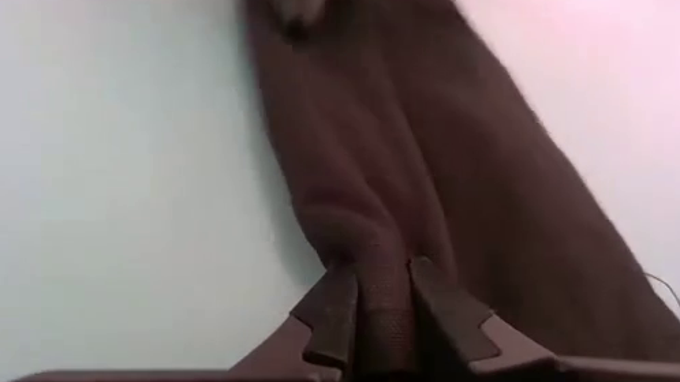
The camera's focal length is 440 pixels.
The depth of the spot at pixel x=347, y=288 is 0.086 m.
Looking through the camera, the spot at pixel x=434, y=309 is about 0.077 m away.
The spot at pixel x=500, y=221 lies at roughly 0.139 m from the camera.
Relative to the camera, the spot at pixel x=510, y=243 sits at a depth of 0.137 m.
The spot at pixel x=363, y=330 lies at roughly 0.083 m from the camera.
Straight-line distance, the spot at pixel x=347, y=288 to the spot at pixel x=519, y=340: 0.033 m.
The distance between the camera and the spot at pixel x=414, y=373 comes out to 0.079 m.
